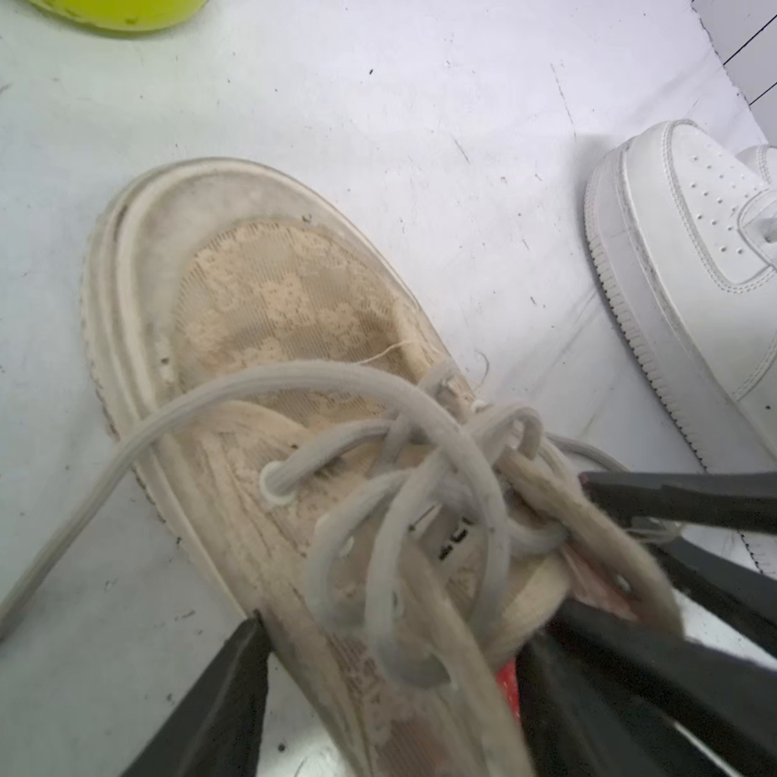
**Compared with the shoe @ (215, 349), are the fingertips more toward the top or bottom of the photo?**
Bottom.

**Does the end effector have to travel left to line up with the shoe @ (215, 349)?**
Yes.

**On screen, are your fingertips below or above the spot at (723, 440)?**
Below.

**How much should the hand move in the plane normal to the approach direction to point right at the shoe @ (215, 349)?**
0.043 m to the left, 0.045 m up.

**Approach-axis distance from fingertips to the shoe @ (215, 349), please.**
0.046 m.

